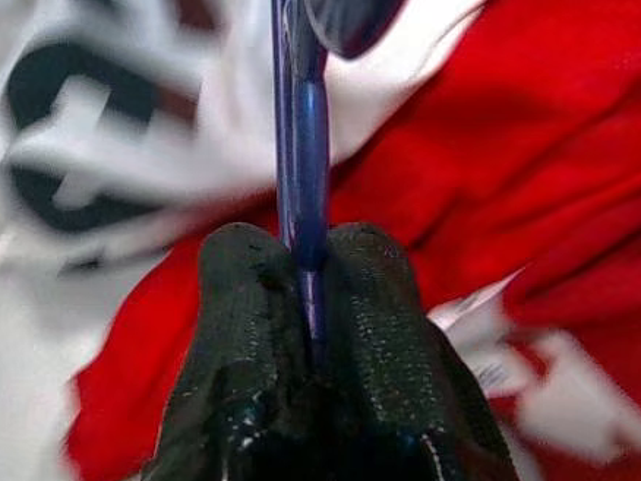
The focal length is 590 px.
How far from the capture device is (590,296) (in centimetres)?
18.7

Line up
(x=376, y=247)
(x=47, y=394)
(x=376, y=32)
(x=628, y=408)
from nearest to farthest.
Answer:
(x=376, y=32) < (x=376, y=247) < (x=628, y=408) < (x=47, y=394)

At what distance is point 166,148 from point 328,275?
199mm

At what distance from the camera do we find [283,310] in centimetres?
7.3

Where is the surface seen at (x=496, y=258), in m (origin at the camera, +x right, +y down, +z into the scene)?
(0.060, 0.006, 0.211)

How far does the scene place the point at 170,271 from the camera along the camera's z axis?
27.1cm

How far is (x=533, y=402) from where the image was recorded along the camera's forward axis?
18.6 centimetres

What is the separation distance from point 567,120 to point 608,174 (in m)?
0.027

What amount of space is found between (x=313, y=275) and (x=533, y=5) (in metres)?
0.247

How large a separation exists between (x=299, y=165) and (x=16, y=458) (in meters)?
0.189

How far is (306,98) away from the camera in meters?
0.094

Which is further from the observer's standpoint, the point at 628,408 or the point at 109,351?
the point at 109,351

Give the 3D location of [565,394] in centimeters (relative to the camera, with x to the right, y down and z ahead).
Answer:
(7.0, 4.4, 18.1)

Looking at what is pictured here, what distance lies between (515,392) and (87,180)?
0.199 m

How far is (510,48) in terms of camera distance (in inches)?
10.17

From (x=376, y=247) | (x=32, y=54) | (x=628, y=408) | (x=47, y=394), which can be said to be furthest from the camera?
(x=32, y=54)

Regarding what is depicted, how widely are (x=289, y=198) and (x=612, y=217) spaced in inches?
5.78

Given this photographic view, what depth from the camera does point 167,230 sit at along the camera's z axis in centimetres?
28.0

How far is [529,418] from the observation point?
0.187 meters

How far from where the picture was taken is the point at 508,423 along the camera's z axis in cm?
19.4

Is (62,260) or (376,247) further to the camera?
(62,260)

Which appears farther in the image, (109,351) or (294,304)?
(109,351)

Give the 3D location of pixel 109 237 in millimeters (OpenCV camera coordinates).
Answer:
(-102, -1, 277)
